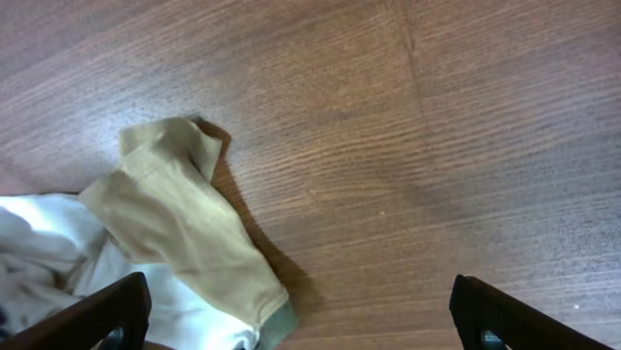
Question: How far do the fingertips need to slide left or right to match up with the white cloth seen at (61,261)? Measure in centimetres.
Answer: Left by 19.3 cm.

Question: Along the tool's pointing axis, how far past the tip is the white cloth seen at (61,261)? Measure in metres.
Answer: Approx. 0.120 m.

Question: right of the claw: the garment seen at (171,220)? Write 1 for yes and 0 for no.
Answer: 0

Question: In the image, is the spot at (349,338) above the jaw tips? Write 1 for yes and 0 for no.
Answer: 0.

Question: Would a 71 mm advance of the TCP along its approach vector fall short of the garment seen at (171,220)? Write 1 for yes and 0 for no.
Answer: 1

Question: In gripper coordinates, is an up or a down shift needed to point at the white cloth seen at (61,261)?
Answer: Down.

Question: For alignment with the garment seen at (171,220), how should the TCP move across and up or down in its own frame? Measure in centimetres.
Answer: Left by 8.9 cm and down by 4.1 cm.

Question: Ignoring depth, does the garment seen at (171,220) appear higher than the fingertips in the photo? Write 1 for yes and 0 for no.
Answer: 1.

